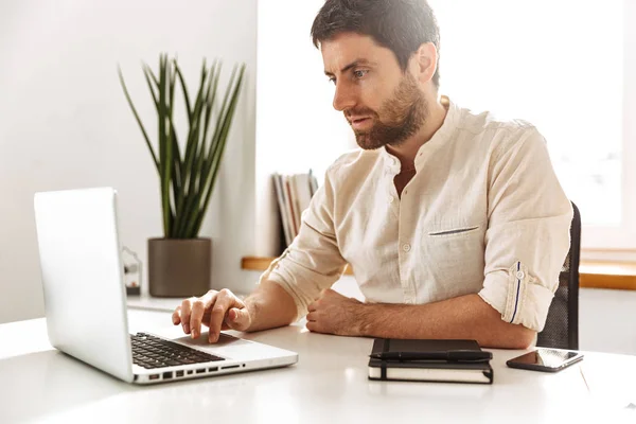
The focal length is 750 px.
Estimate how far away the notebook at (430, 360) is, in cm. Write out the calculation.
Edge pixels: (369, 359), (490, 362)
True span across the view ≈ 18.0 cm
Span in the image = √((490 - 369)² + (362 - 359)²) = 121 px
Distance = focal length · true span / span in the image = 750 · 18.0 / 121 = 111.6 cm
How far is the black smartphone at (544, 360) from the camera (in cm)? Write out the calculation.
Edge pixels: (506, 364), (583, 355)
True span across the view ≈ 13.1 cm
Span in the image = √((583 - 506)² + (364 - 355)²) = 78 px
Distance = focal length · true span / span in the image = 750 · 13.1 / 78 = 126.0 cm
